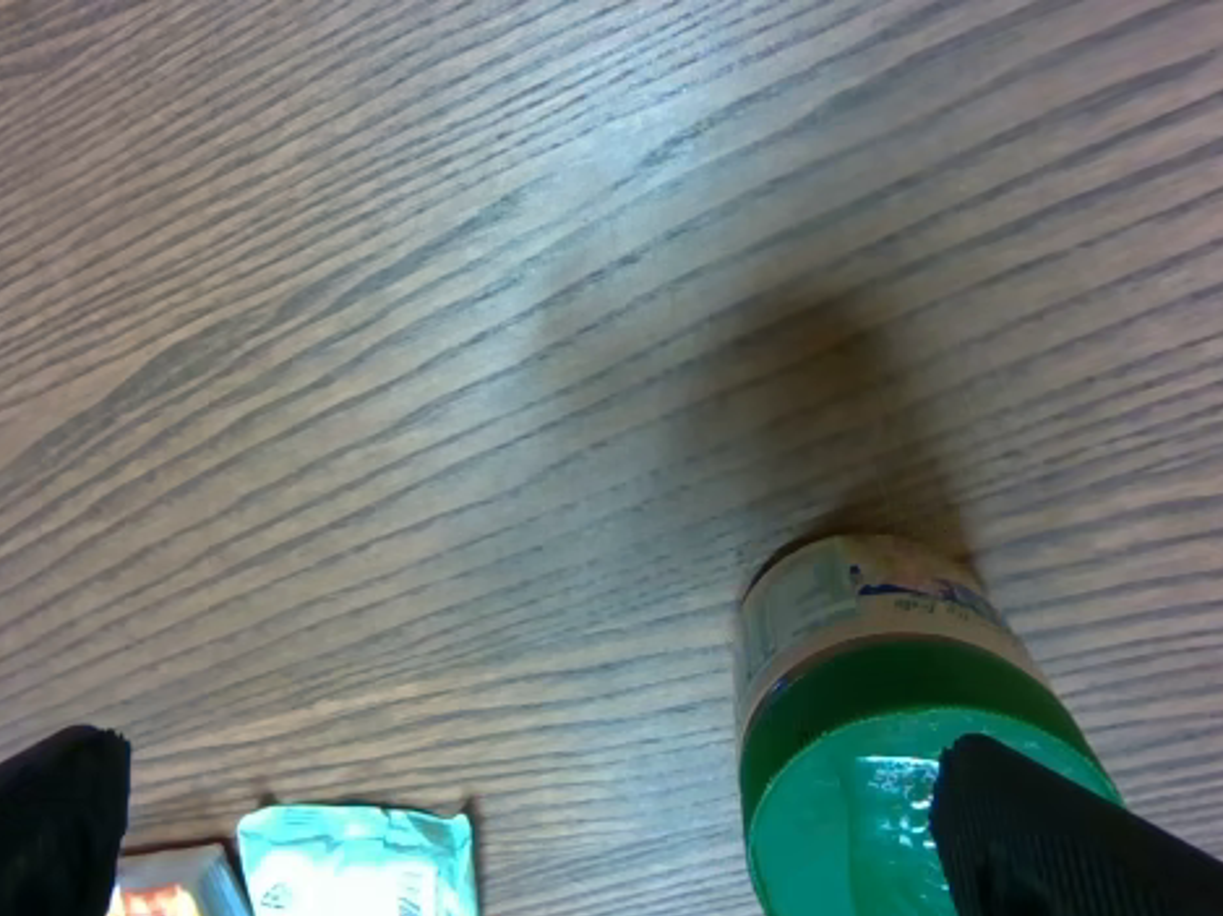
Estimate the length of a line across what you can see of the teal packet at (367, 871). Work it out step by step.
Physical span: about 7.8 cm
Opposite edges: (243, 871), (475, 871)
Apparent span = 475 - 243 = 232 px
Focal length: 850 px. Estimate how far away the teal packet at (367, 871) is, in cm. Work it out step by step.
Distance from the camera = focal length * physical span / apparent span = 850 * 7.8 / 232 = 28.6 cm
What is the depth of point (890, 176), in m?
0.194
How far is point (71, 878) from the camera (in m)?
0.085
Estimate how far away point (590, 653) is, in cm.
24.5
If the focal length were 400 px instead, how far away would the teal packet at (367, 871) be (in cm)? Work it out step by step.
Distance from the camera = focal length * physical span / apparent span = 400 * 7.8 / 232 = 13.4 cm
